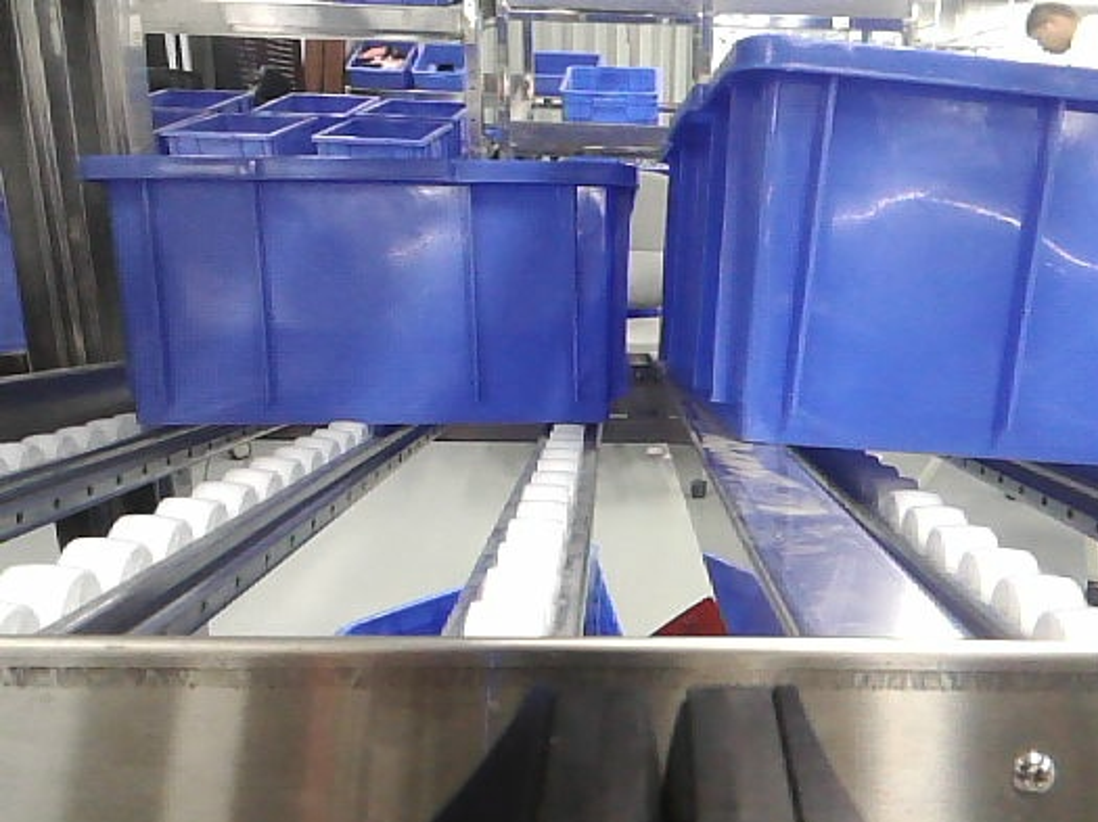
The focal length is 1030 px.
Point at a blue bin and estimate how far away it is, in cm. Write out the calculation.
Location: (935, 252)
Opposite edges: (993, 455), (1019, 66)
Size in the image = √((1019 − 993)² + (455 − 66)²) = 390 px
Real size ≈ 17.2 cm
Distance = focal length × real size ÷ size in the image = 1030 × 17.2 ÷ 390 = 45.4 cm
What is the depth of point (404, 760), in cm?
20.1
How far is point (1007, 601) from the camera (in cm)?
34.1
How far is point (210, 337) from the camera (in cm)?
67.0
